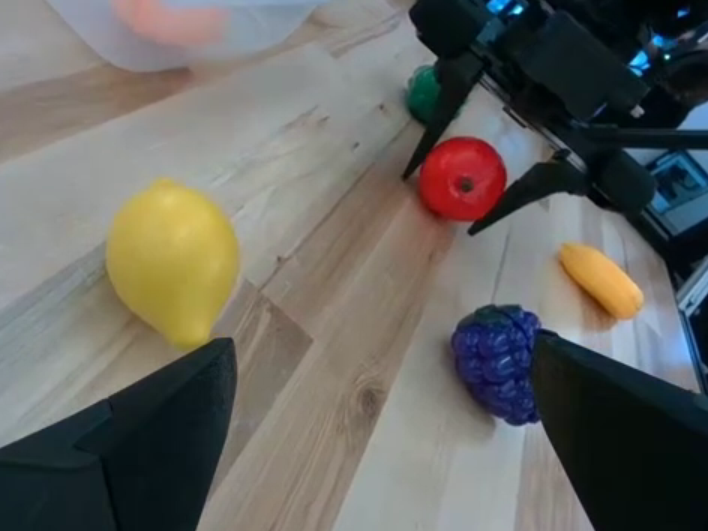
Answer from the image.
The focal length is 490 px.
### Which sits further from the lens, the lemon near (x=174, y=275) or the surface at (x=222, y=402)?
lemon near (x=174, y=275)

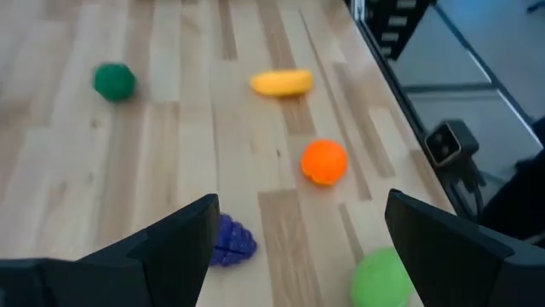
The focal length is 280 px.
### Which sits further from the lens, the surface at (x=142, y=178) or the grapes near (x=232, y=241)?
surface at (x=142, y=178)

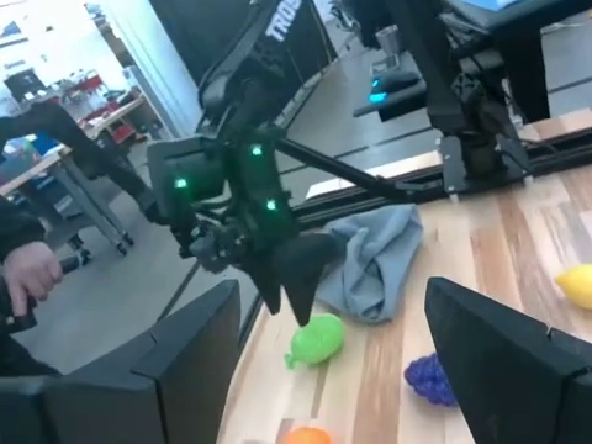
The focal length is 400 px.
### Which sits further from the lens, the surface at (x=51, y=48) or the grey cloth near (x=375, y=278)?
surface at (x=51, y=48)

